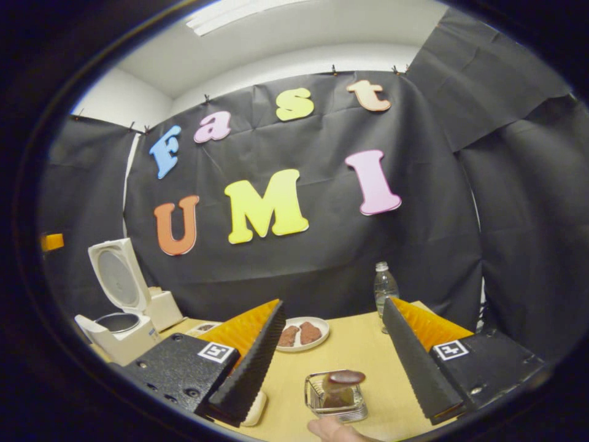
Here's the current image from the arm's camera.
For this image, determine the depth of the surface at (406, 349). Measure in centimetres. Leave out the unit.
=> 7.3
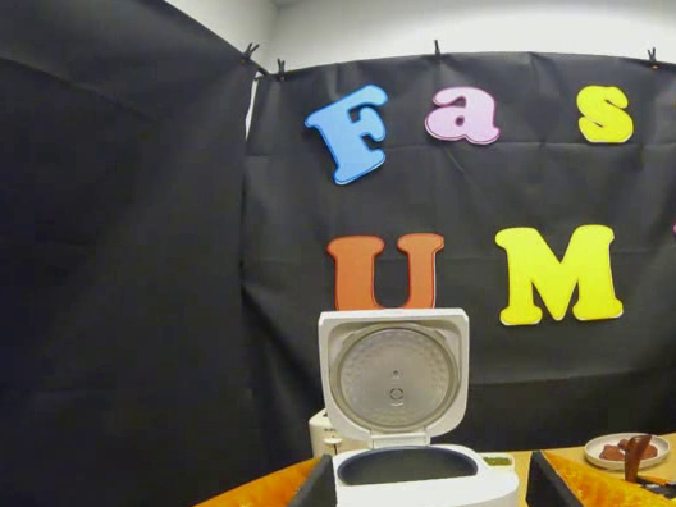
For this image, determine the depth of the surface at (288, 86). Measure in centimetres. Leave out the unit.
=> 131.1
